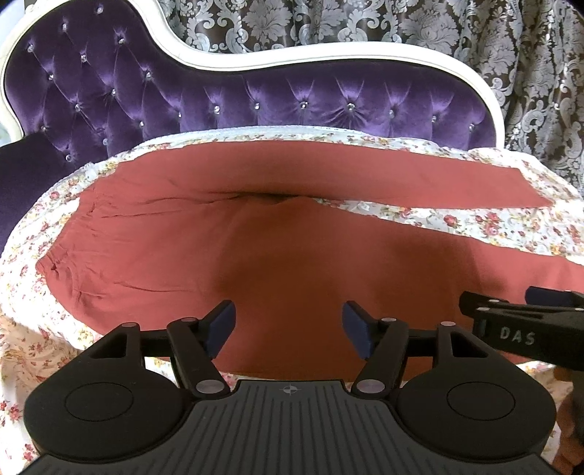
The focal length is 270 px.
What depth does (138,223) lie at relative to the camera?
12.11 inches

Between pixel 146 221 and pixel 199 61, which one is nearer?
pixel 146 221

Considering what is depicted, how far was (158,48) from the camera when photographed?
43.8 centimetres

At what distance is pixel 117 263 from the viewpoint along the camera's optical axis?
0.270 meters

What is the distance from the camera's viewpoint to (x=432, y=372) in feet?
0.201

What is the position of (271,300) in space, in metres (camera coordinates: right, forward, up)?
(-0.018, 0.246, -0.051)

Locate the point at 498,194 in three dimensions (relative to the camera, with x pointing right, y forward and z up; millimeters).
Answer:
(352, 355, 84)

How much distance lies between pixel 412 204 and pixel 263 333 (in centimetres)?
25.6

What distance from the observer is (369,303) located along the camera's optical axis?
24.4 centimetres

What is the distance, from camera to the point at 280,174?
35.2 cm

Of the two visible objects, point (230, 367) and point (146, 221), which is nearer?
point (230, 367)

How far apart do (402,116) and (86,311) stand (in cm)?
61.0

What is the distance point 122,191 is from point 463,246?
0.478 meters

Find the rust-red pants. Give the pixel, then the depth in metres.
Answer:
[292,256], 0.273 metres

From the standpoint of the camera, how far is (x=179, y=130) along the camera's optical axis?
0.544 m

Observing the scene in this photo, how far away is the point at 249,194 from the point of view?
13.46 inches

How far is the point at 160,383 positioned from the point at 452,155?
0.578 meters

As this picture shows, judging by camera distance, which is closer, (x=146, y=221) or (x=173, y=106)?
(x=146, y=221)
